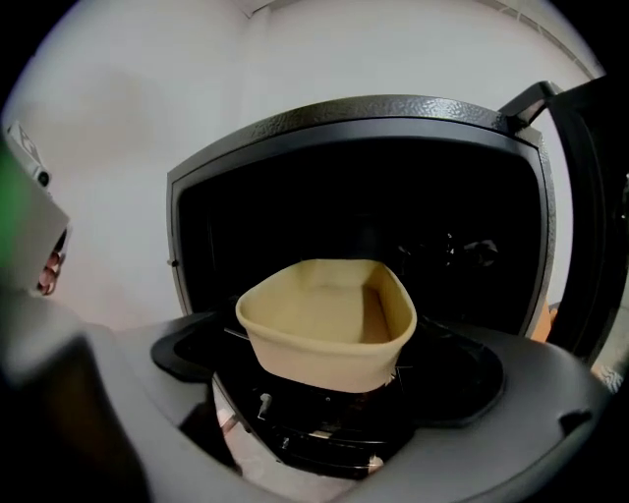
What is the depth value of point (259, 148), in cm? about 8.8cm
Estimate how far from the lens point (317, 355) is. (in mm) about 58mm
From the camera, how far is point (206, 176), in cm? about 10.5cm
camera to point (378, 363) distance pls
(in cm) about 5.2cm
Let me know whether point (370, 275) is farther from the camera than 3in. yes
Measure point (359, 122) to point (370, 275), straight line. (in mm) about 133mm
